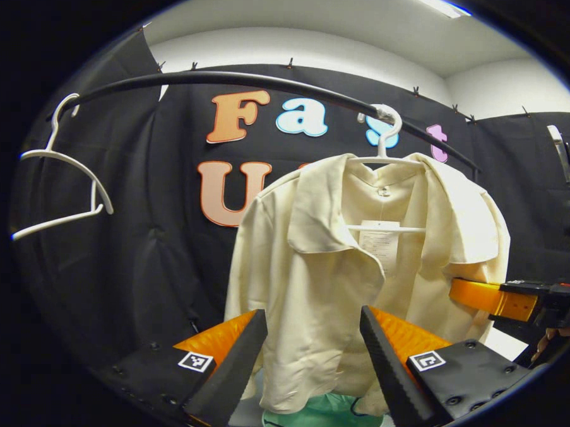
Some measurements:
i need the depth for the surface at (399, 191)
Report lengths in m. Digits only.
0.235
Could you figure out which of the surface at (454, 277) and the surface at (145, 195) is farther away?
surface at (145, 195)
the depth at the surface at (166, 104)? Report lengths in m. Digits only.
0.793
